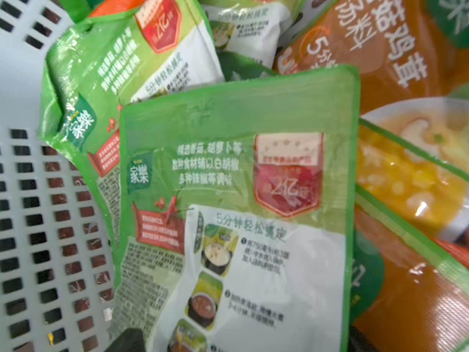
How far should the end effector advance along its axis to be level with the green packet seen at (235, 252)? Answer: 0.8 centimetres or so.
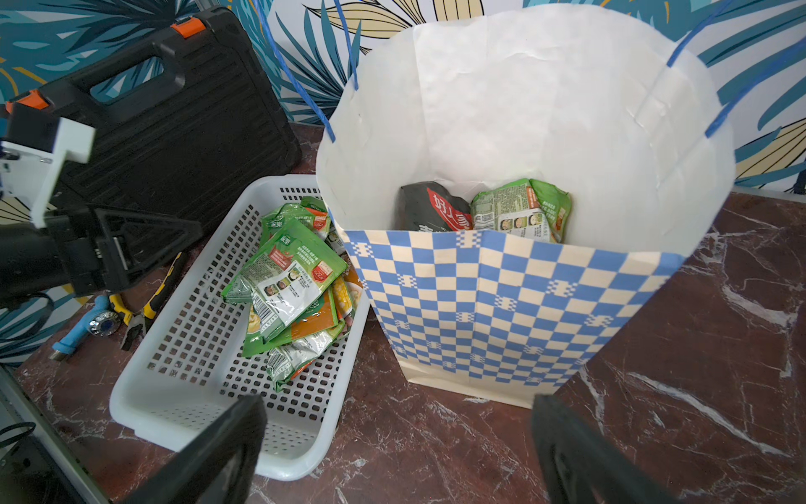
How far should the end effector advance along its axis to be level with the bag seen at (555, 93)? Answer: 28.5 centimetres or so.
